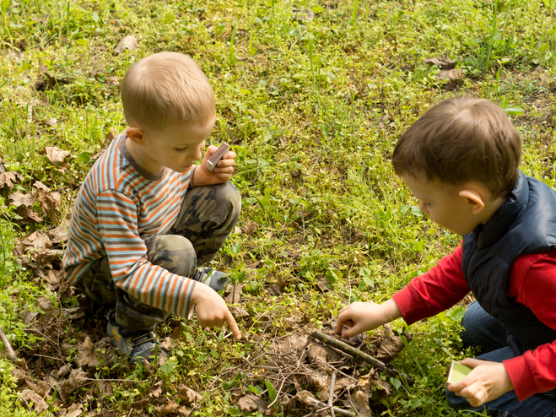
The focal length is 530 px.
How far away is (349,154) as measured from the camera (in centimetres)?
365

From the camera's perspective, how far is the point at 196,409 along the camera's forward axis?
2.35 m

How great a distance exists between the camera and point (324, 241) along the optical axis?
318 cm

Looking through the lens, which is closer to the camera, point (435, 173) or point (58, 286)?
point (435, 173)

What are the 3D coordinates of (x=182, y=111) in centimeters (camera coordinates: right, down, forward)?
(-38, -39, 216)

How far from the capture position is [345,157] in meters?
3.61

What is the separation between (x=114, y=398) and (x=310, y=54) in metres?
2.85

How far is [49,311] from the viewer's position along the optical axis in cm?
274

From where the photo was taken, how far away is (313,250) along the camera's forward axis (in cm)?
310

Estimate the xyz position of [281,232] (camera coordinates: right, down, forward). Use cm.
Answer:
(2, 15, 324)

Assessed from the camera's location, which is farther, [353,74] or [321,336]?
[353,74]

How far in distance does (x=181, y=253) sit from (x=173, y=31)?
9.37ft

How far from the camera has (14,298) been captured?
2.76 m

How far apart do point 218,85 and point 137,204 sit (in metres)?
2.02

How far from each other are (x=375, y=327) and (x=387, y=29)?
3224 mm

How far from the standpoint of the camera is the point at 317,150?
3.71 metres

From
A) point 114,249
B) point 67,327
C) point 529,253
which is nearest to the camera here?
point 529,253

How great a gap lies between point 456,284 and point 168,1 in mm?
4049

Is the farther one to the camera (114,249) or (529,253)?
(114,249)

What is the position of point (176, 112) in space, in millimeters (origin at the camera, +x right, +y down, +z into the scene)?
(-406, -385, 2161)

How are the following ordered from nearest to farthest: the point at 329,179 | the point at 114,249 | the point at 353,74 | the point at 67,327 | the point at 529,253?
the point at 529,253, the point at 114,249, the point at 67,327, the point at 329,179, the point at 353,74

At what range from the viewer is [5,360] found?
2344mm

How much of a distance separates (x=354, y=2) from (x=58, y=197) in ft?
10.2
